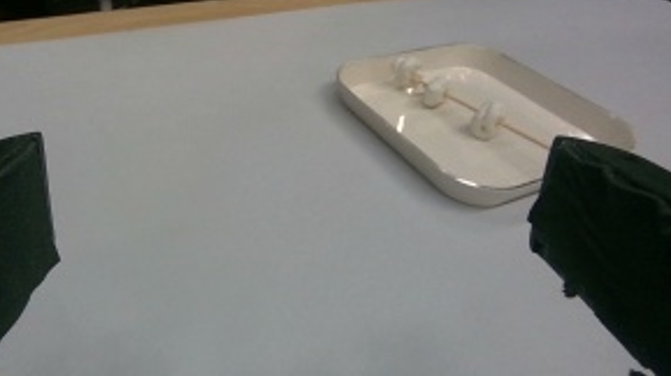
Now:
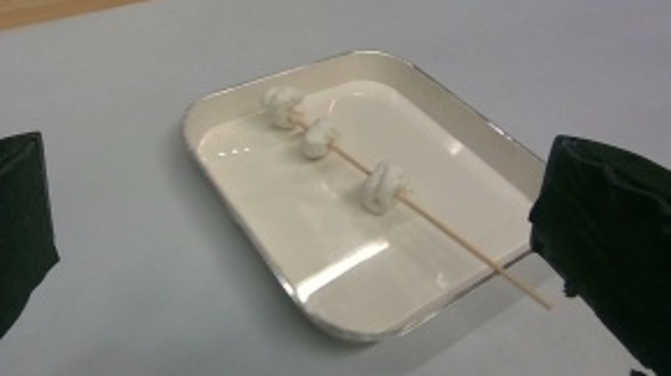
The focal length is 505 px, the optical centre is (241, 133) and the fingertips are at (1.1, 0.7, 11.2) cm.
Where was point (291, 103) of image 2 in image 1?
[413, 68]
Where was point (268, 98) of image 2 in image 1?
[397, 64]
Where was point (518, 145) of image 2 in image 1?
[593, 104]
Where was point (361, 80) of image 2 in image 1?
[461, 64]
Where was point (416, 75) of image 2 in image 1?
[507, 62]
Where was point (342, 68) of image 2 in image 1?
[447, 53]
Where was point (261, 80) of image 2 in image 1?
[387, 57]
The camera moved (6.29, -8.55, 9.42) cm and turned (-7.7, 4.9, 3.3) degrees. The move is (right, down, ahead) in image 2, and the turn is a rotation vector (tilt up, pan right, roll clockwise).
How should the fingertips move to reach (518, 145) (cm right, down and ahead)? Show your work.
In image 1: (593, 104)
Lens distortion: small
Without the rotation = (593, 104) rotated by (7.7, -4.9, -3.3) degrees = (534, 20)
Shift in y = 20 - 145 = -125 px
Pixels from centre = 20 - 133 = -113 px
Depth = (focal length × move down - pixels from centre × move ahead) / shift = (505 × (-8.55) - (-113) × 9.42) / (-125) = (-4317.75 - (-1064.46)) / (-125) = -3253.29 / (-125) = 26.0 cm
Right of the camera ≈ 14.4 cm
Down from the camera ≈ 0.6 cm
Offset = (right, down, depth) - fingertips = (14.4, 0.6, 26.0) - (1.1, 0.7, 11.2) = (13.3, -0.1, 14.8) cm
Would the fingertips close on that exact spot? no
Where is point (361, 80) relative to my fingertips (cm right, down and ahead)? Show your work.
In image 1: (461, 64)
Lens distortion: small
Without the rotation = (461, 64) rotated by (7.7, -4.9, -3.3) degrees = (411, -15)
Shift in y = -15 - 80 = -95 px
Pixels from centre = -15 - 133 = -148 px
Depth = (focal length × move down - pixels from centre × move ahead) / shift = (505 × (-8.55) - (-148) × 9.42) / (-95) = (-4317.75 - (-1394.16)) / (-95) = -2923.59 / (-95) = 30.8 cm
Right of the camera = (x - centre x) × depth / focal length = (361 - 241) × 30.8 / 505 = 7.3 cm
Down from the camera = (y - centre y) × depth / focal length = (80 - 133) × 30.8 / 505 = -3.2 cm
Offset = (right, down, depth) - fingertips = (7.3, -3.2, 30.8) - (1.1, 0.7, 11.2) = (6.2, -3.9, 19.6) cm
Would the fingertips close on that exact spot? no
